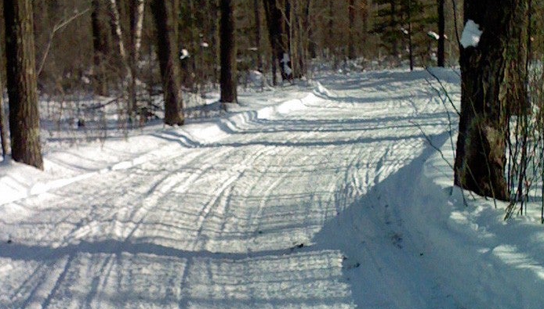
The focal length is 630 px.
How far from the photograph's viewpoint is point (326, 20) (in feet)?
151

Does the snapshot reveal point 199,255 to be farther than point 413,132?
No

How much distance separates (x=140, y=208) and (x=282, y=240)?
207cm

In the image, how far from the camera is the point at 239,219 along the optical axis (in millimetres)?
7147

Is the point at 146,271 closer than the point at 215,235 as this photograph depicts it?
Yes

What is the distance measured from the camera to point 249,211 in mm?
7456

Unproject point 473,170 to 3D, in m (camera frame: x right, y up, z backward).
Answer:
(1.94, -0.15, -6.10)

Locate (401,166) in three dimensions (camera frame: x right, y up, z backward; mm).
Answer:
(1900, -172, -9231)

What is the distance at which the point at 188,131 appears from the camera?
1322 centimetres

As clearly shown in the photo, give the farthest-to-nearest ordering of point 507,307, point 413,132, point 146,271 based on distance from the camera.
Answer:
point 413,132 > point 146,271 > point 507,307

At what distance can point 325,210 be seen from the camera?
733 centimetres

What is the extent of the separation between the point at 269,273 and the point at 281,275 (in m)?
0.12

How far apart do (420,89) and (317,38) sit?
24.8 meters

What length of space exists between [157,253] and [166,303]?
1.20 metres

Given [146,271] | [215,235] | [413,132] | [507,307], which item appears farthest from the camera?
[413,132]

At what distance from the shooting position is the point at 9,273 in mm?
5507

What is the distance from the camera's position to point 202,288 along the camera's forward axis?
5142mm

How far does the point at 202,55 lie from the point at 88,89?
4.72m

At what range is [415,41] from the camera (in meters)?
35.9

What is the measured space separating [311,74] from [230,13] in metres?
14.4

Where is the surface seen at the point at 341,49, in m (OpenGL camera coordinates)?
(4.90, 7.43, -44.50)

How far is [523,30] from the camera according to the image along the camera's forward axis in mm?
5759

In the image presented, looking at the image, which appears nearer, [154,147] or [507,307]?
[507,307]
